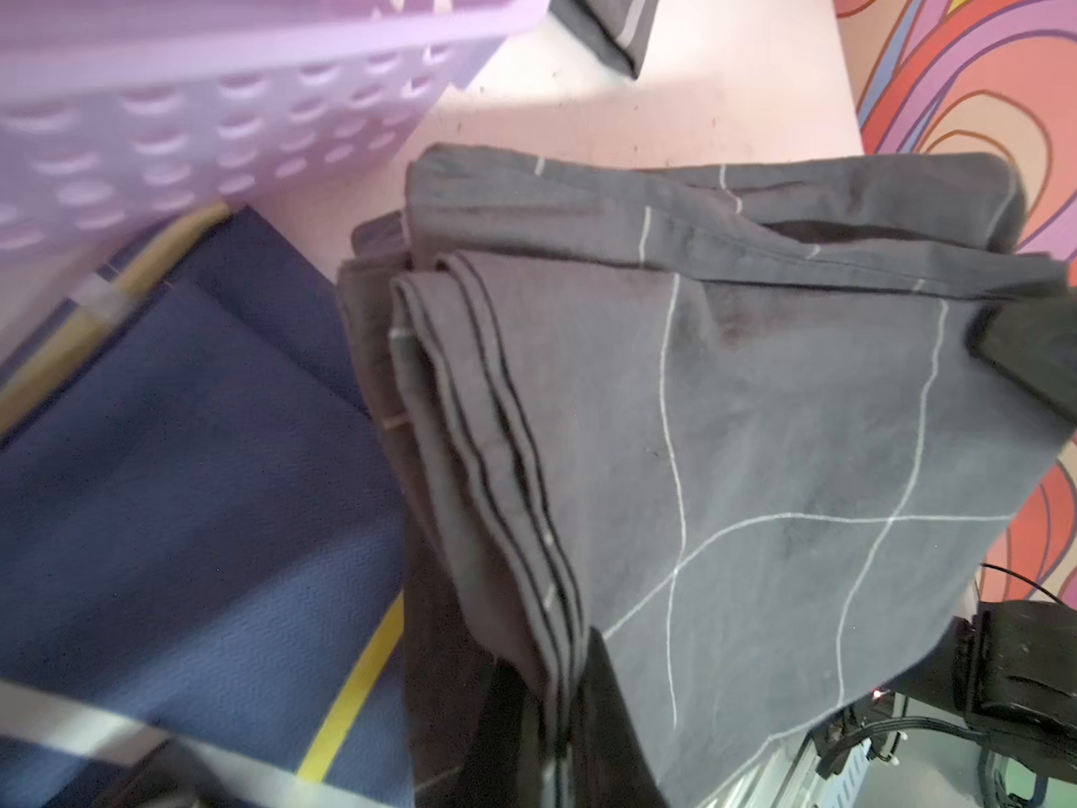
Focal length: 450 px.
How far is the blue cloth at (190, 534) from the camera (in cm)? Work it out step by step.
Actual size ≈ 10.4 cm
Opposite edges: (55, 399), (341, 686)
Size in pixels = √((341 − 55)² + (686 − 399)²) = 405 px
Distance = focal length × actual size ÷ size in pixels = 450 × 10.4 ÷ 405 = 11.6 cm
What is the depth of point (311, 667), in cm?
13.7
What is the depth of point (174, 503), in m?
0.119
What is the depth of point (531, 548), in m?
0.074
